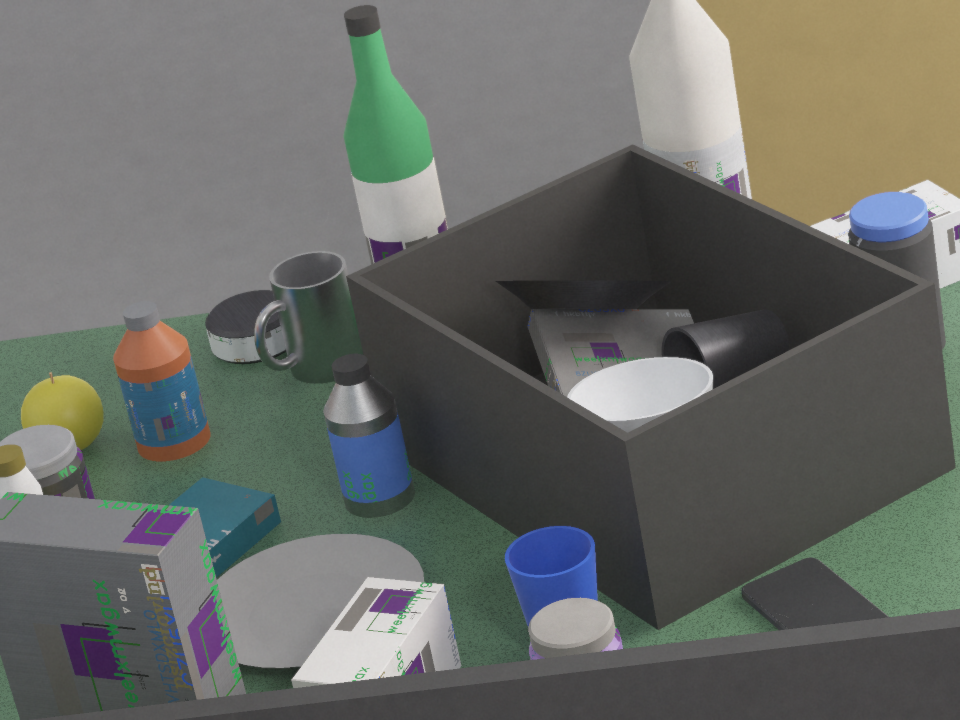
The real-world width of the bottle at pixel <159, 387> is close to 6 cm.
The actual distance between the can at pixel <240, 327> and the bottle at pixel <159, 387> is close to 17 cm.
